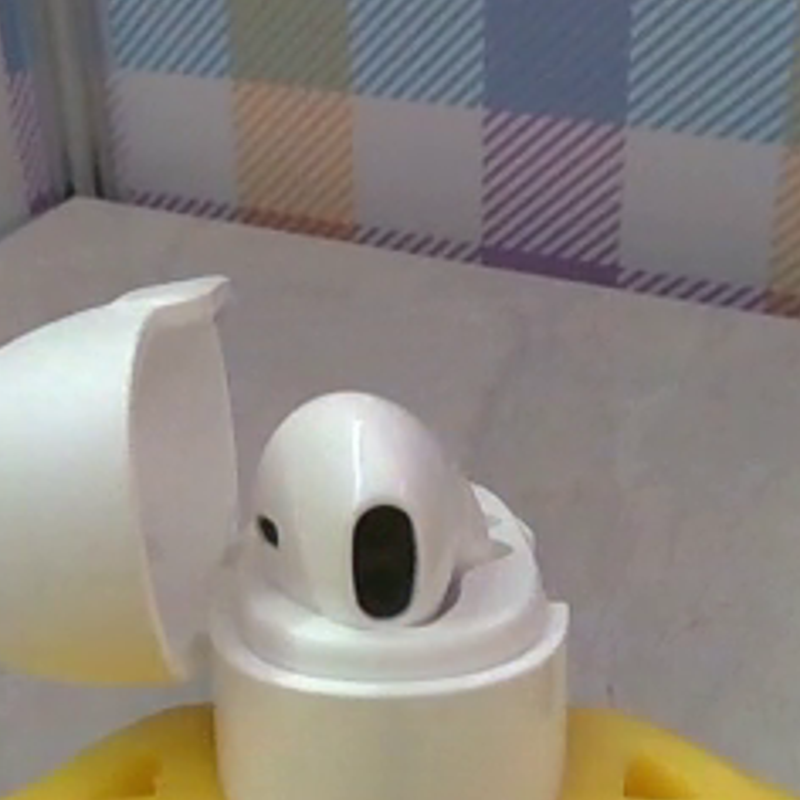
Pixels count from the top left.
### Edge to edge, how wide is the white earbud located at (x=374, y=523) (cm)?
1.3 cm.

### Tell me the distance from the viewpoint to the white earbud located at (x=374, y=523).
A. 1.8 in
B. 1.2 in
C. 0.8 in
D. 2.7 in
D

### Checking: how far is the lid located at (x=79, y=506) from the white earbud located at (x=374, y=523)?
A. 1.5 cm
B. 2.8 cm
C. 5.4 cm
A

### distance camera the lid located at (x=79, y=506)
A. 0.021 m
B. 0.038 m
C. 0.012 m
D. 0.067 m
D

